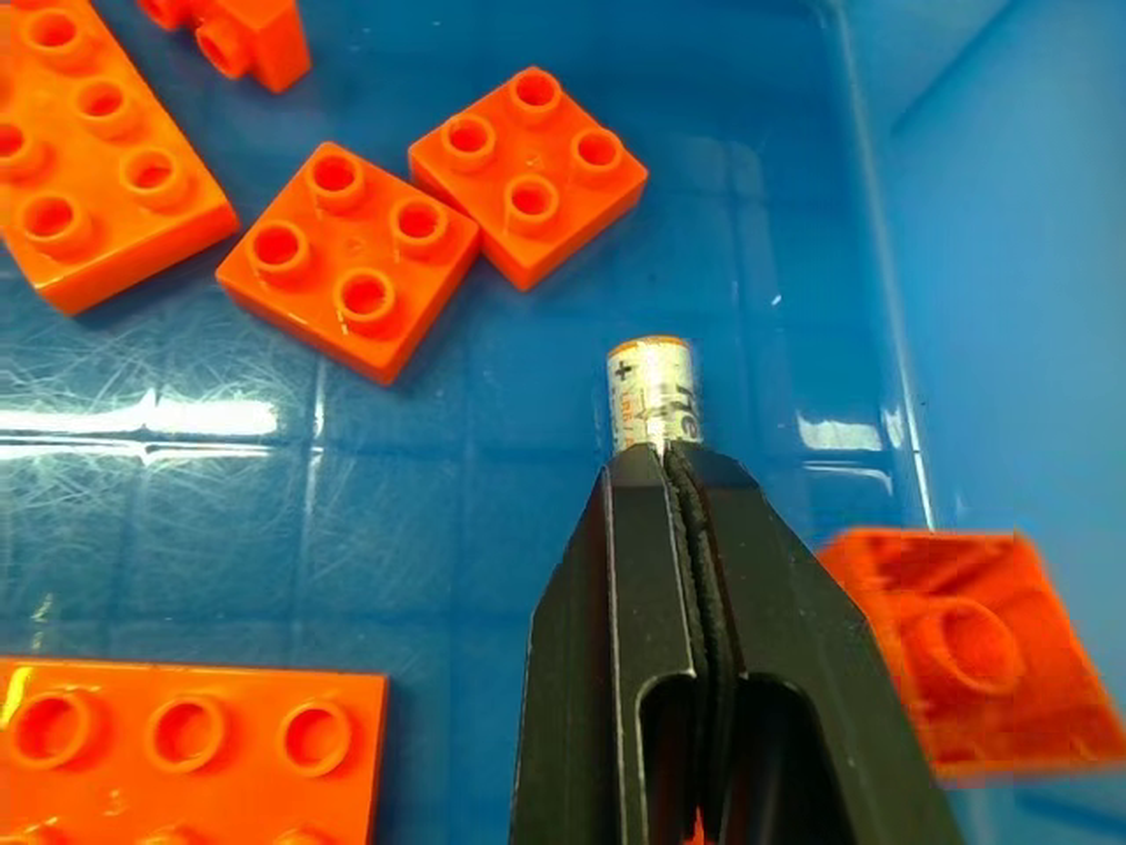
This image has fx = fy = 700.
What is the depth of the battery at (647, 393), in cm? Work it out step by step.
Real size ≈ 1.4 cm
Opposite edges: (610, 397), (696, 390)
Size in pixels = √((696 − 610)² + (397 − 390)²) = 86 px
Depth = focal length × real size / size in pixels = 700 × 1.4 / 86 = 11.4 cm
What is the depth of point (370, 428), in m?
0.116
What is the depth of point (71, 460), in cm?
10.8
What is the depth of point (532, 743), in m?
0.056
